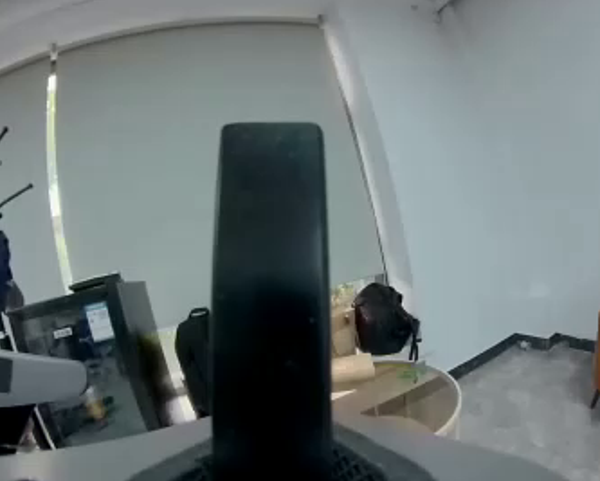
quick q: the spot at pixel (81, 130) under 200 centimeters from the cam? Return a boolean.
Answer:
true
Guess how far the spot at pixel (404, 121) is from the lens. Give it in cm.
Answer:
The spot at pixel (404, 121) sits about 158.9 centimeters away.
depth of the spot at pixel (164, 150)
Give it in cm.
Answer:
About 137.5 centimeters from the camera.
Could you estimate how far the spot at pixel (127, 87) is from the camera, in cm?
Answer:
Looks like 134.4 centimeters.
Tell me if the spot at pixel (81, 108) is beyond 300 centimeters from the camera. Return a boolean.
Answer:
false
